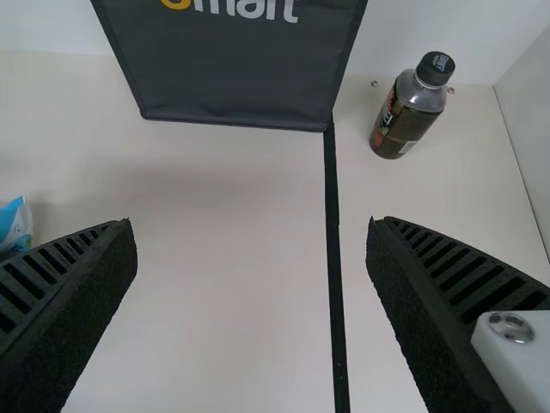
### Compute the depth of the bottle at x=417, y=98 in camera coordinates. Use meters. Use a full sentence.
The estimated depth of the bottle at x=417, y=98 from the camera is 0.424m.

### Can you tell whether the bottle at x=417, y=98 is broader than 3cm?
yes

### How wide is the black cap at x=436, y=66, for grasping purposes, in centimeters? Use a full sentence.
The black cap at x=436, y=66 measures 4.0cm across.

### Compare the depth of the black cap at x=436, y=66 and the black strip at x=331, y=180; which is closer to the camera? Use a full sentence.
Comparing the black cap at x=436, y=66 and the black strip at x=331, y=180, the smaller distance from the camera belongs to the black cap.

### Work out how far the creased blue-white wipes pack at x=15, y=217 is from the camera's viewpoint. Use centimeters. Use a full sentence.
The depth of the creased blue-white wipes pack at x=15, y=217 is 41.1cm.

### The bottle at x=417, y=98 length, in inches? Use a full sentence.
The longest side of the bottle at x=417, y=98 is approximately 6.5in.

